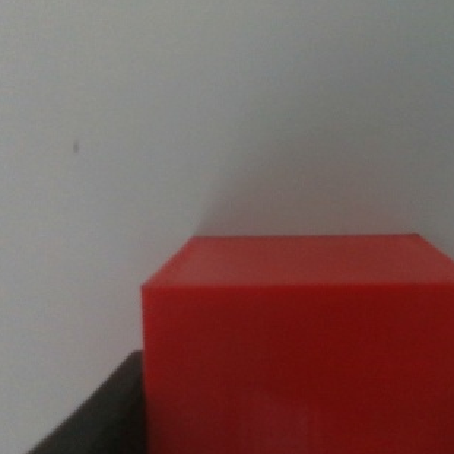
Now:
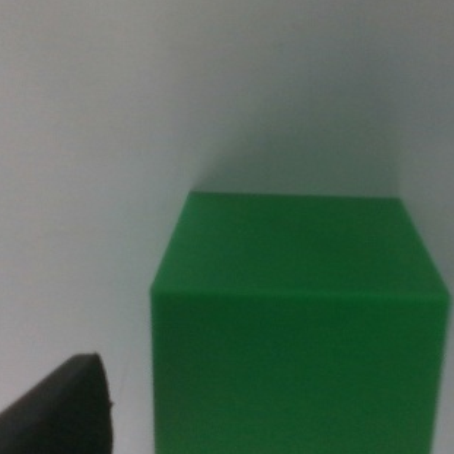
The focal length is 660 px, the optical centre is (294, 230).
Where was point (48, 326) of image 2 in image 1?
out of view
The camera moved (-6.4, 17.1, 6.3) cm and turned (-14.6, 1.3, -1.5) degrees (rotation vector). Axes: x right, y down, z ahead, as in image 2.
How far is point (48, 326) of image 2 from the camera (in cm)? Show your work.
Same point in image 1: out of view, so can't triangulate
Estimated depth ≈ 16.3 cm
